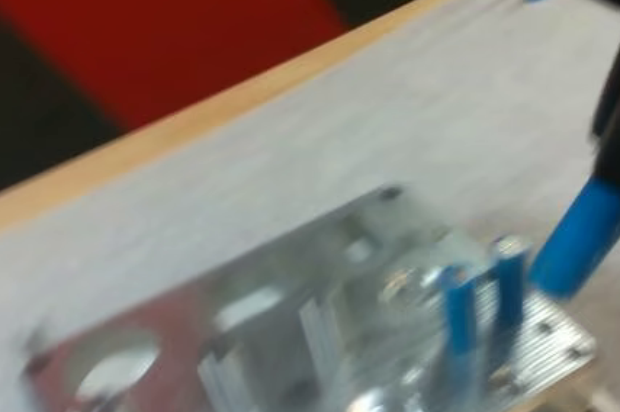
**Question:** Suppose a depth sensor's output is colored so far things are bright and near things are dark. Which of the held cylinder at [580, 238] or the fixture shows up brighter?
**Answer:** the fixture

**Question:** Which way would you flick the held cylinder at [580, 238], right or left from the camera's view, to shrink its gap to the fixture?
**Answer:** left

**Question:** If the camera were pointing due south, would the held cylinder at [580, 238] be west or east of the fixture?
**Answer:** west

